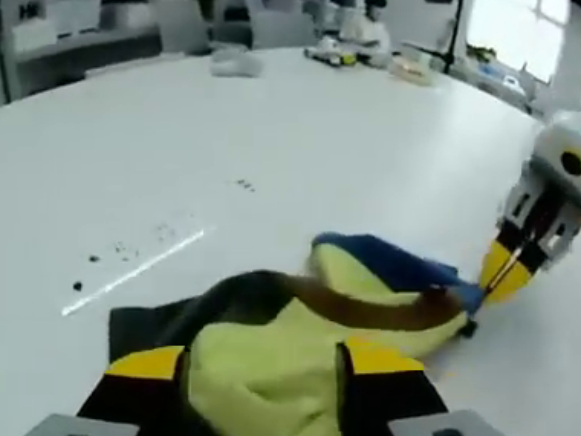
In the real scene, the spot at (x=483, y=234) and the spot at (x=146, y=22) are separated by 84.3 inches, point to point.
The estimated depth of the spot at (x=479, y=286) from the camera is 9.0 inches.
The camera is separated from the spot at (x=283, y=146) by 19.3 inches.
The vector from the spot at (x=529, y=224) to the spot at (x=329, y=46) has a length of 40.0 inches.
